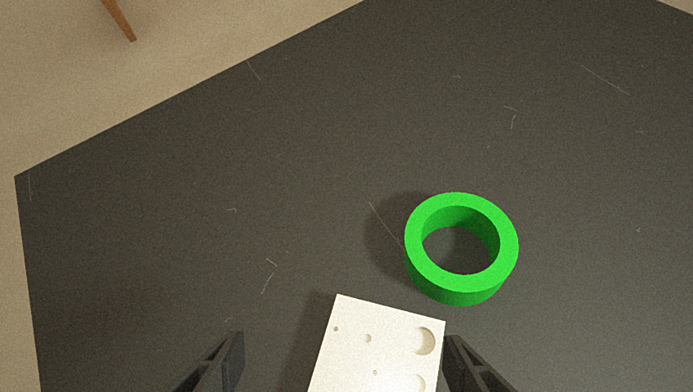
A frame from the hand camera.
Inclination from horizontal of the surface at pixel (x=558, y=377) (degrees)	0
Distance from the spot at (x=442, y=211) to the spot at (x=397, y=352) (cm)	15
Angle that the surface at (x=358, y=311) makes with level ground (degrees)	0
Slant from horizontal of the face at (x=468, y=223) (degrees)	90
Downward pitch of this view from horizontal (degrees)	57
